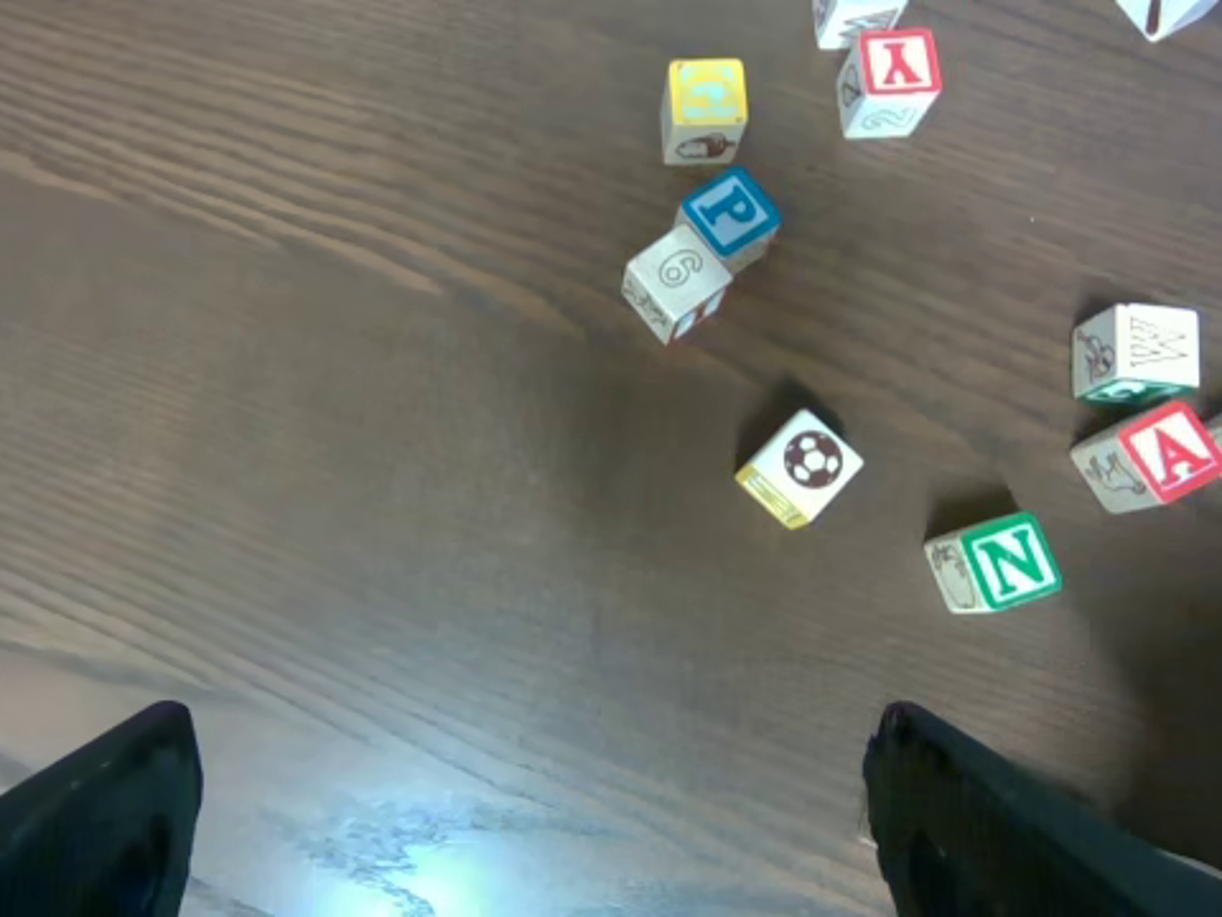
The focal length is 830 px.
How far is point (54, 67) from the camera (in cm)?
38.6
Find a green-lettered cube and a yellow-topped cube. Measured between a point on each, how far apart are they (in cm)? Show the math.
Green-lettered cube: pixel (991, 561), depth ≈ 29.3 cm
Yellow-topped cube: pixel (703, 110), depth ≈ 33.4 cm
Difference in the image plane ≈ 20.1 cm
Depth difference = 33.4 − 29.3 = 4.1 cm
Distance = √(difference in the image plane² + depth difference²) = √(20.1² + 4.1²) = 20.5 cm
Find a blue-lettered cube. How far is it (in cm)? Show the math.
Pixel: (731, 215)
Opposite edges: (703, 190), (764, 251)
Span in pixels = √((764 − 703)² + (251 − 190)²) = 86 px
Physical span ≈ 3.4 cm
Distance from the camera = focal length × physical span / span in pixels = 830 × 3.4 / 86 = 32.8 cm
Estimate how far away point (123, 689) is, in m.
0.325
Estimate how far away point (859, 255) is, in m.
0.351
